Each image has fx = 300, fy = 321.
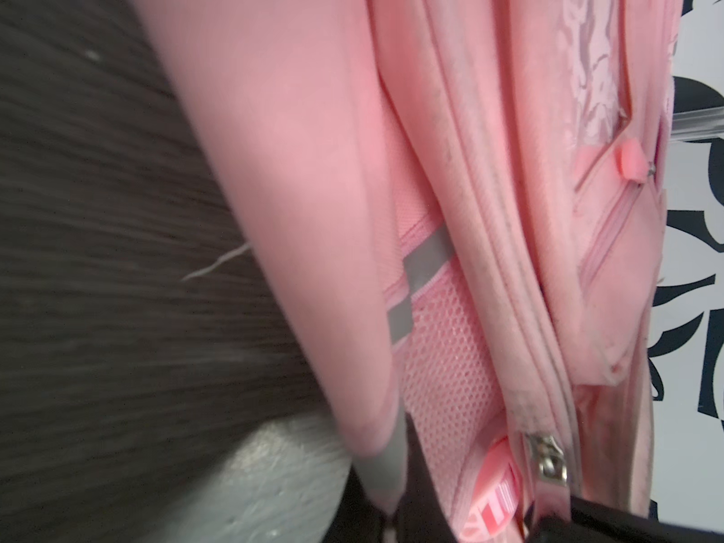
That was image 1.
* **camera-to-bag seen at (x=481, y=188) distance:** 74 mm
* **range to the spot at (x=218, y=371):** 84 mm
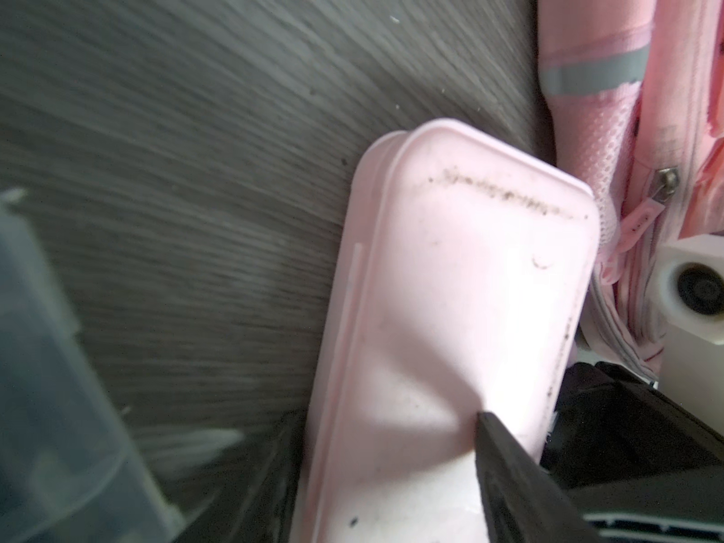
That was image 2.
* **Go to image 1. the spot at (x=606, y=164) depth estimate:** 136 mm
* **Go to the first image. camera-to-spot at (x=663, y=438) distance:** 505 mm
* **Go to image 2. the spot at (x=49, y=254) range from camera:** 60 mm
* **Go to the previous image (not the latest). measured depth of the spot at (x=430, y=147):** 71 mm
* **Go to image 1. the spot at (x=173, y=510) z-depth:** 82 mm
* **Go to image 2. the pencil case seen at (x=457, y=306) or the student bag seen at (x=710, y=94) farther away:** the student bag
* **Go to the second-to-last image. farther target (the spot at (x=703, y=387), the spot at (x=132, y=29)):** the spot at (x=703, y=387)
